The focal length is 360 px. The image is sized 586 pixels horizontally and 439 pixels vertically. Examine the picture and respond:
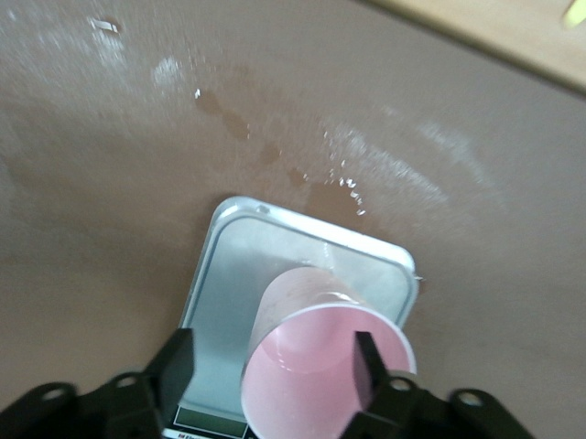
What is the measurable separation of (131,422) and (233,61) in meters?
0.211

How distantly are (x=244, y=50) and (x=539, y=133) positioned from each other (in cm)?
22.0

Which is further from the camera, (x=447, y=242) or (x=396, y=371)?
(x=447, y=242)

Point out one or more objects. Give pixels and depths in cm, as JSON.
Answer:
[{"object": "pink cup", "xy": [311, 390], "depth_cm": 19.7}]

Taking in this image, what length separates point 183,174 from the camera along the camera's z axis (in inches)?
9.58

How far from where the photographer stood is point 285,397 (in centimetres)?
18.7

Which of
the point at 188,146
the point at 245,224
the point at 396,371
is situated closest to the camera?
the point at 396,371

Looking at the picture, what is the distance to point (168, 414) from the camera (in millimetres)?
124

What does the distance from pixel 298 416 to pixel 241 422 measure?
0.106m

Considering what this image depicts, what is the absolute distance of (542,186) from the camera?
26.9cm

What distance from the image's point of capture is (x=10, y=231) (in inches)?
9.50

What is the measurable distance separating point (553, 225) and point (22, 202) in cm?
39.0

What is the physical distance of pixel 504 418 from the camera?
3.79 inches

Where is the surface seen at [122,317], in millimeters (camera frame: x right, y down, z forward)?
(-128, 70, 261)

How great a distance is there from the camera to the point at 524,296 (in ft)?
0.949

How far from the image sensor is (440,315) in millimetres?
285

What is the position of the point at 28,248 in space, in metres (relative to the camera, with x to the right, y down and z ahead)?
(-0.186, 0.017, 0.245)

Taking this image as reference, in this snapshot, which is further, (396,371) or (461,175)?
(461,175)
